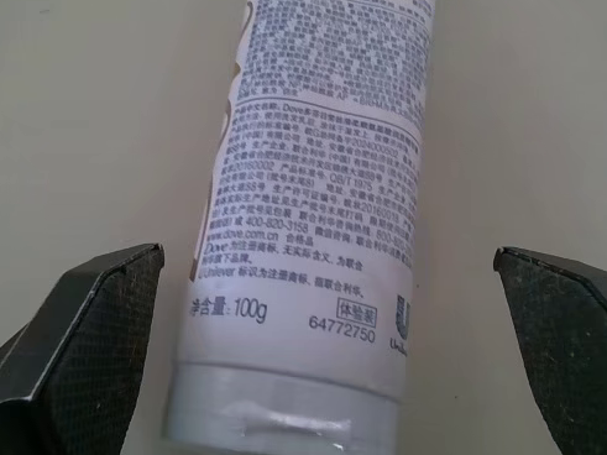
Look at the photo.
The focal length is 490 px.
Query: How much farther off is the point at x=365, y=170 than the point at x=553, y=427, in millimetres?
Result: It's 20 mm deeper.
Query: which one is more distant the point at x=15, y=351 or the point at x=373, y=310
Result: The point at x=373, y=310, I'd say.
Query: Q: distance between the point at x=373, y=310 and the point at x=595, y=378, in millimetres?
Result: Best guess: 35 mm.
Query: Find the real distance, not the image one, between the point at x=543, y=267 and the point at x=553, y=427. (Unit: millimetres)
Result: I get 26 mm.
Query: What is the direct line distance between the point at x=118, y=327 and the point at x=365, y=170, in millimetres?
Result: I'd say 56 mm.
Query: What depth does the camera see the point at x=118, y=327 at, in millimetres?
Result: Depth: 73 mm.
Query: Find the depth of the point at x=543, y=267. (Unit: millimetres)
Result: That's 85 mm.
